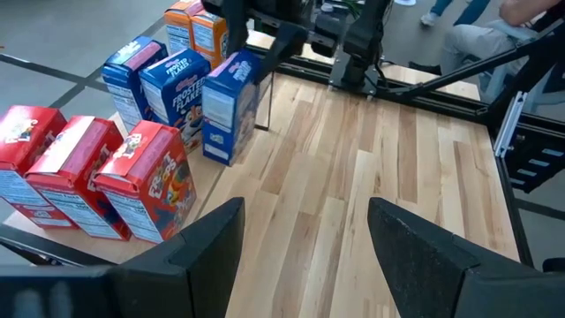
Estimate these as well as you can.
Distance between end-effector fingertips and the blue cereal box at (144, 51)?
32.3 centimeters.
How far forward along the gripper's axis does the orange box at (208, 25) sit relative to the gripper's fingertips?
34.4 centimeters.
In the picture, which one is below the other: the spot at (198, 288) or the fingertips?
The spot at (198, 288).
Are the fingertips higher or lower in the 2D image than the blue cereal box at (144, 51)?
Lower.
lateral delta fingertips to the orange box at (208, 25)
11.8 centimeters to the left.
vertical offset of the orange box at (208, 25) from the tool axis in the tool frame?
9.9 centimeters up.
